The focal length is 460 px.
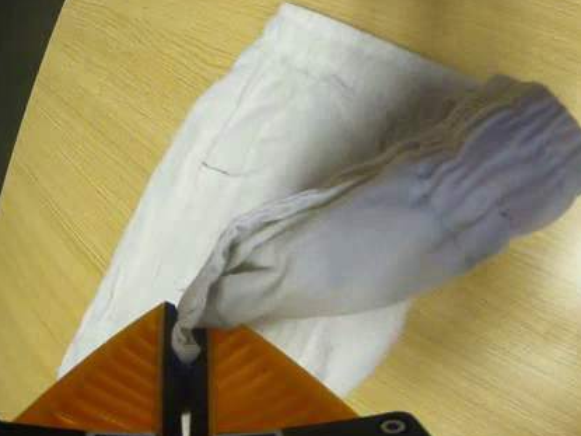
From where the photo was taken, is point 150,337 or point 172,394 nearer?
point 172,394

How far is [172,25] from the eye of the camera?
33.7 centimetres

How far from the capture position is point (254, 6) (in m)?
0.29

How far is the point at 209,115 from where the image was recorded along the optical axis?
0.31 metres

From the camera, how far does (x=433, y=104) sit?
0.767 feet

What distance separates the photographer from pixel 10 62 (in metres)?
0.40

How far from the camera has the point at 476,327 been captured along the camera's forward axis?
22.7 cm

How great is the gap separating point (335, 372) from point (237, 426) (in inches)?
6.85

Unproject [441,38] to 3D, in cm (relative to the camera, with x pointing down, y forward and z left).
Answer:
(-11.0, 23.3, -9.4)

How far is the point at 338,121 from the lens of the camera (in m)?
0.26

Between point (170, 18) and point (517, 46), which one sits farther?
point (170, 18)

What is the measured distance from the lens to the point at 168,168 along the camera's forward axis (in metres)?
0.33

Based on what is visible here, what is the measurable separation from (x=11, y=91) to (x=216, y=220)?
33.7cm

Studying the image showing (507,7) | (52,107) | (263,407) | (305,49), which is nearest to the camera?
(263,407)

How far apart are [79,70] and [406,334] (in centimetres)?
41.3

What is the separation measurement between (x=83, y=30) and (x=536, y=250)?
1.544 ft

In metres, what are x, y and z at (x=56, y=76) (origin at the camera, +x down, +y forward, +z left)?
(-0.175, 0.428, 0.260)

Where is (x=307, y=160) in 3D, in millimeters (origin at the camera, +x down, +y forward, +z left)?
(-39, 275, -11)

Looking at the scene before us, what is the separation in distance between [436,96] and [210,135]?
6.29 inches

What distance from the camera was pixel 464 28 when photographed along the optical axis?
0.740 ft

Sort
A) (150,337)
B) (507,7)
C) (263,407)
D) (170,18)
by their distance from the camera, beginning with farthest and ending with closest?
(170,18)
(507,7)
(150,337)
(263,407)

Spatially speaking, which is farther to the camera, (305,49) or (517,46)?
(305,49)

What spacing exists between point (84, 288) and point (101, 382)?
0.35 m
